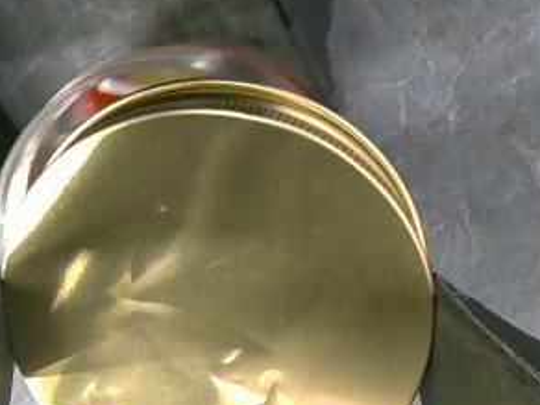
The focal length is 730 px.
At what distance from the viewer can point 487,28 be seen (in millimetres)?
202

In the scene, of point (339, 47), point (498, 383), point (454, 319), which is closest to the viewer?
point (498, 383)

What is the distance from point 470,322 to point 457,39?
10.8 centimetres

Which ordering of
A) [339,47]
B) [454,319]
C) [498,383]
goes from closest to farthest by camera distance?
[498,383] → [454,319] → [339,47]

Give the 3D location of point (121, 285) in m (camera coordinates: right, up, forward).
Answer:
(-0.027, -0.015, 0.132)

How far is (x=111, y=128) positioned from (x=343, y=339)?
0.056 meters

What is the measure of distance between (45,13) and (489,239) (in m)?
0.147

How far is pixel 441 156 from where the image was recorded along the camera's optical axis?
214mm

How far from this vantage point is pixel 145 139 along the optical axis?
0.122 metres

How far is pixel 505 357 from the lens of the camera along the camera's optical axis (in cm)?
10.4

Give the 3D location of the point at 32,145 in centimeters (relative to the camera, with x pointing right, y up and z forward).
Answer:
(-5.5, 1.3, 16.4)

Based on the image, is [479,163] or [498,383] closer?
[498,383]

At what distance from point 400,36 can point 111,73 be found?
8.5 cm

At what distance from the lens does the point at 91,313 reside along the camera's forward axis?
0.134m

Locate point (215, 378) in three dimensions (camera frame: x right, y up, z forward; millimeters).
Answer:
(-10, -33, 136)

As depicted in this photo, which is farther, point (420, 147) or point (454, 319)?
point (420, 147)

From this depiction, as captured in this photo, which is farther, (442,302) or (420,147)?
(420,147)

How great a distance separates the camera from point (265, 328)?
132 mm

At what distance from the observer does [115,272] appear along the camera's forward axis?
0.131m

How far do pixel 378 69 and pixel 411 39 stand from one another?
0.040 feet

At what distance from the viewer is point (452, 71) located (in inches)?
8.12

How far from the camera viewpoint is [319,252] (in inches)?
5.01

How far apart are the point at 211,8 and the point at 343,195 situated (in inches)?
3.96
